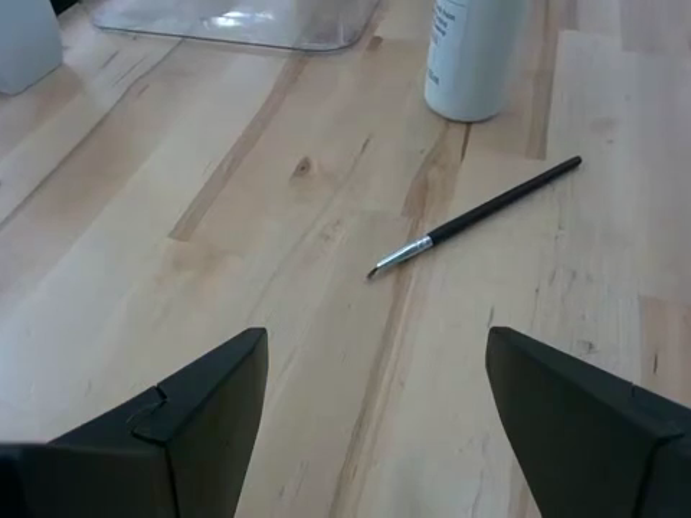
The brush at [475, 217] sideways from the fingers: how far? Centering the tool tip on the brush at [475, 217] calls for a sideways translation of 0.055 m to the right.
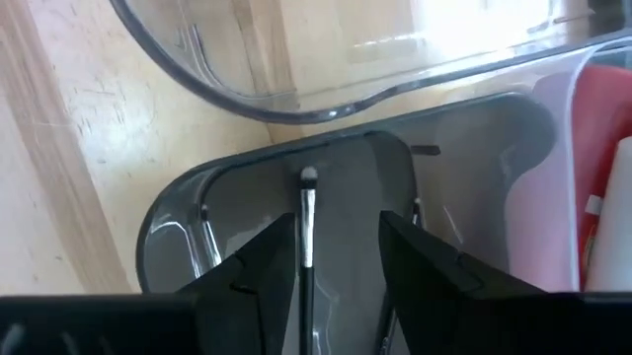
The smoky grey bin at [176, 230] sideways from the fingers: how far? Centering the tool tip on the smoky grey bin at [176, 230] calls for a sideways translation of 0.078 m to the left.
